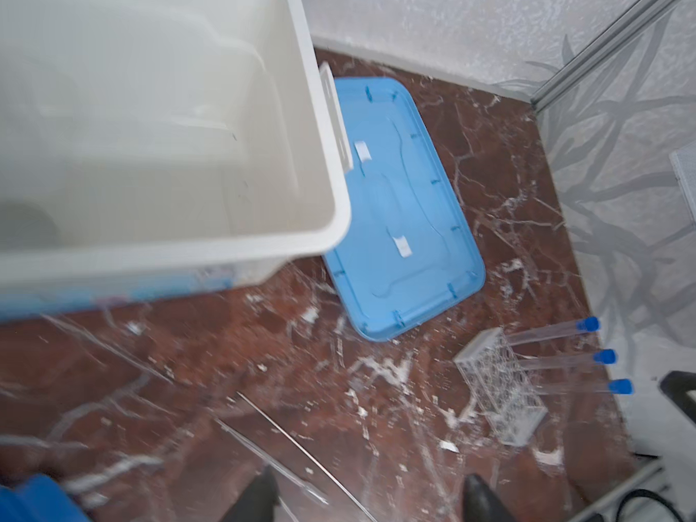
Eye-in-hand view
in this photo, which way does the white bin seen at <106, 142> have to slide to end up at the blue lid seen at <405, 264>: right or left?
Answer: right
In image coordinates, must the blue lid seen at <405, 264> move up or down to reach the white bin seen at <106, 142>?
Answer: up
